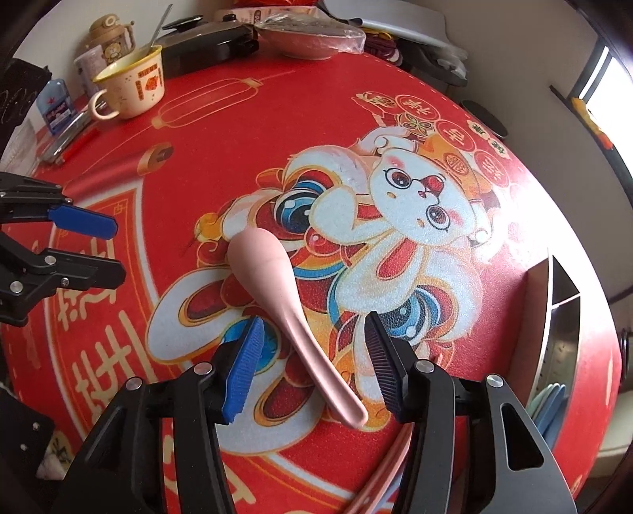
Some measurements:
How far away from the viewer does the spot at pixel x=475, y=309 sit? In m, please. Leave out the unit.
0.168
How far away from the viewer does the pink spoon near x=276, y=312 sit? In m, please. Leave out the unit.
0.138
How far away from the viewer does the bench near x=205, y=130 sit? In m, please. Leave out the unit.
0.215
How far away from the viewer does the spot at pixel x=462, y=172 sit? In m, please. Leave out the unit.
0.238
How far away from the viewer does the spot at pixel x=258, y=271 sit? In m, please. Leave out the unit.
0.139
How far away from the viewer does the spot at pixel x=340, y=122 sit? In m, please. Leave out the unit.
0.240
